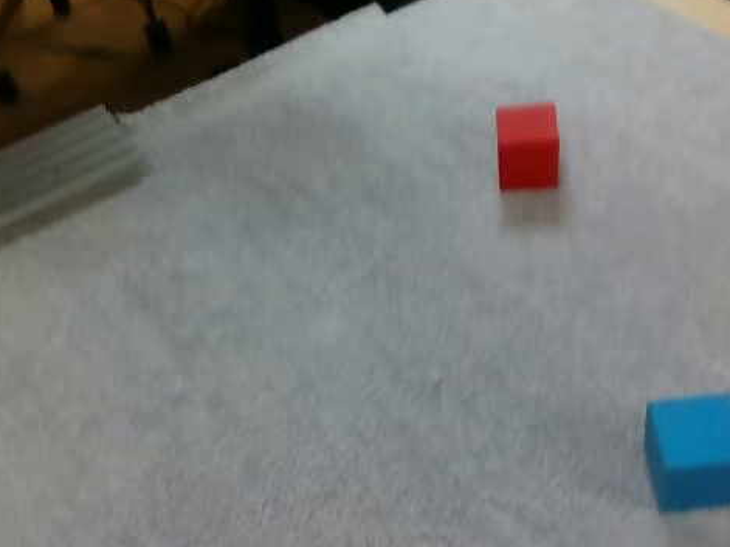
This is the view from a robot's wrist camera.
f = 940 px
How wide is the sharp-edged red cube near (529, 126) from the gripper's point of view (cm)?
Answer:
4 cm
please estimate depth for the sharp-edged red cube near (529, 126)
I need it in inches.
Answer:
24 in
